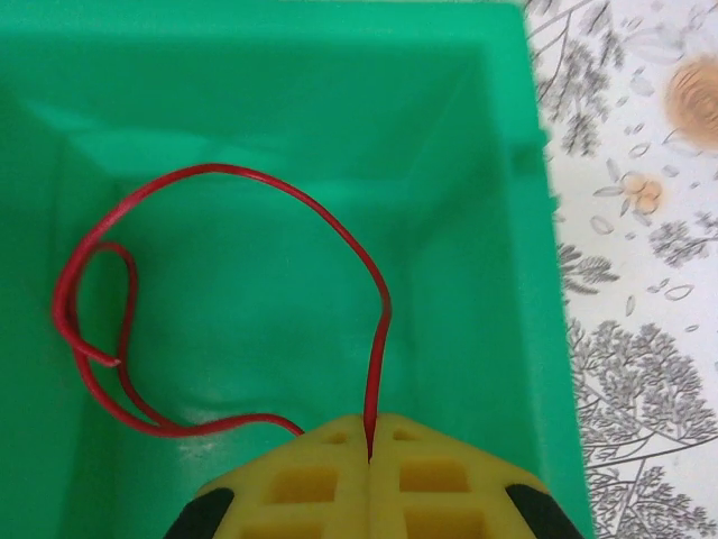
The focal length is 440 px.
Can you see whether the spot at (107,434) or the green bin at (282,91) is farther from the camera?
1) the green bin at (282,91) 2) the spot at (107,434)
2
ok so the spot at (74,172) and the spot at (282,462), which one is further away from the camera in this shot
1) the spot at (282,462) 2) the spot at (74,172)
2
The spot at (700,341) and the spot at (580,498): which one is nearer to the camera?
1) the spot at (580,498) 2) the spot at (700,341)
1
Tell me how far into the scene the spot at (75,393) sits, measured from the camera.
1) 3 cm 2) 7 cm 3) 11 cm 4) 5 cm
3
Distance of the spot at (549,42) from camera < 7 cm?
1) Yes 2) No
2
